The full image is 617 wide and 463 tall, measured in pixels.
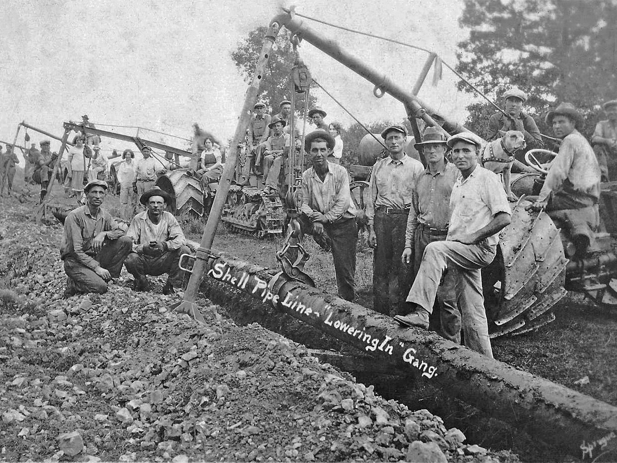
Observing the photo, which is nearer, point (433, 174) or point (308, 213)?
point (433, 174)

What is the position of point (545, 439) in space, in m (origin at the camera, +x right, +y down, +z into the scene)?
(1.33, 1.17, 2.84)

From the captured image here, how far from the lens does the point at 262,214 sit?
882cm

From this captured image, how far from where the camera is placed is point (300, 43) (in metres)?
5.01

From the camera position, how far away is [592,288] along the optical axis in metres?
4.47

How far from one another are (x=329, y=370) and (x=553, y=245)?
2252 mm

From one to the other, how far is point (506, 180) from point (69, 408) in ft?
13.1

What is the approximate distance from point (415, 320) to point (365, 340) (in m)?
0.41

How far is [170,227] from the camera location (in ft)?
20.1

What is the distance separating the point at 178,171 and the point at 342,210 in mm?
6136

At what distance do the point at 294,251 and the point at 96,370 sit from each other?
1.97 metres

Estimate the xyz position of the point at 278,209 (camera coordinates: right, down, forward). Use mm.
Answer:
(-535, -382, 8955)

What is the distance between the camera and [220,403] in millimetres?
3223

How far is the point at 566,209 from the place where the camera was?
4.39 m

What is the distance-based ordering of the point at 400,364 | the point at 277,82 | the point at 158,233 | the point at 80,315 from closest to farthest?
the point at 400,364 < the point at 80,315 < the point at 158,233 < the point at 277,82

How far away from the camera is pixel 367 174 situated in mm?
8410

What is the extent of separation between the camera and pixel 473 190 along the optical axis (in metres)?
3.70

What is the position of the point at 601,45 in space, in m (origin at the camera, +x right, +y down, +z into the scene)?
(2.21, -1.40, 3.81)

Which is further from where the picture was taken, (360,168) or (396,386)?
(360,168)

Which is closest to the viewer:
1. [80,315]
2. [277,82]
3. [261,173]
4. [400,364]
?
[400,364]

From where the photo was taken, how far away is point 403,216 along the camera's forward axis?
16.3 ft

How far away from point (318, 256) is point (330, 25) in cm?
342

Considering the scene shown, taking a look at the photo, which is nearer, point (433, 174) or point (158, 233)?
point (433, 174)
